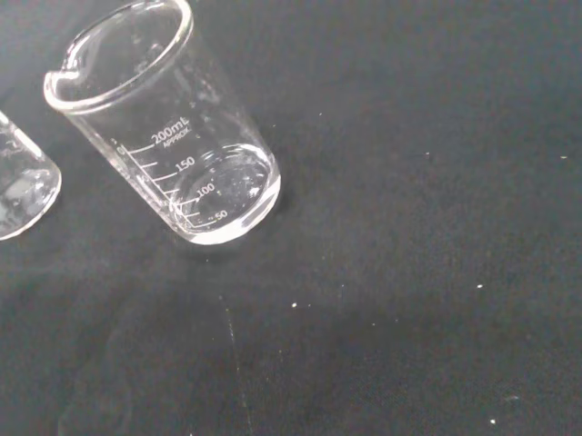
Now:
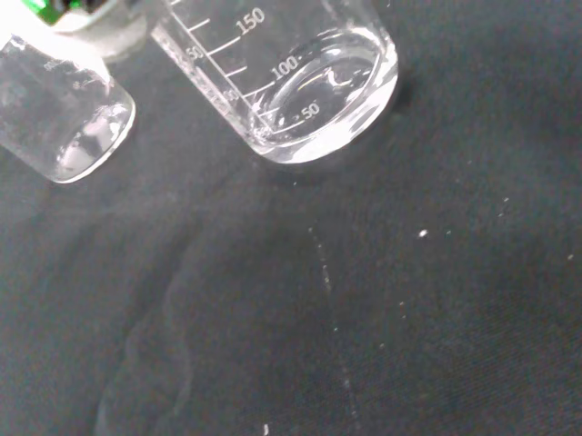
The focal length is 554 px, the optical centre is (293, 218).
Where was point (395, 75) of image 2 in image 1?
[278, 188]
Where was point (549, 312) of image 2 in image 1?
[362, 357]
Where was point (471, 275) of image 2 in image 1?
[321, 334]
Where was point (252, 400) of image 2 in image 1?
[180, 418]
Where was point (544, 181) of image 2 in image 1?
[364, 275]
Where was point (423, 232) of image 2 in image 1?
[294, 304]
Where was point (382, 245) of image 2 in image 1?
[268, 311]
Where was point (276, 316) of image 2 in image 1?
[196, 360]
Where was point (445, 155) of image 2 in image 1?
[309, 251]
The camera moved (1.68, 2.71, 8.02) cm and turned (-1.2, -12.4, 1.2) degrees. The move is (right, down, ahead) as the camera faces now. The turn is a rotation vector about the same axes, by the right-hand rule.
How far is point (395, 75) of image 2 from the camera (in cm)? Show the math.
Same point in image 1: (278, 188)
Lens distortion: small
Corrected for the turn = (278, 188) rotated by (1.2, 12.4, -1.2) degrees = (398, 175)
Disparity in y = 175 - 75 = 100 px
Pixels from centre = 175 - 218 = -43 px
Depth = (focal length * move down - pixels from centre * move ahead) / disparity = (554 * 2.71 - (-43) * 8.02) / 100 = (1501.34 - (-344.86)) / 100 = 1846.2 / 100 = 18.5 cm
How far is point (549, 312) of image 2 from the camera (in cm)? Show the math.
Same point in image 1: (362, 357)
Lens distortion: small
Corrected for the turn = (362, 357) rotated by (1.2, 12.4, -1.2) degrees = (491, 349)
Disparity in x = 491 - 549 = -58 px
Pixels from centre = 491 - 293 = 198 px
Depth = (focal length * move right - pixels from centre * move ahead) / disparity = (554 * 1.68 - 198 * 8.02) / (-58) = (930.72 - 1587.96) / (-58) = -657.24 / (-58) = 11.3 cm
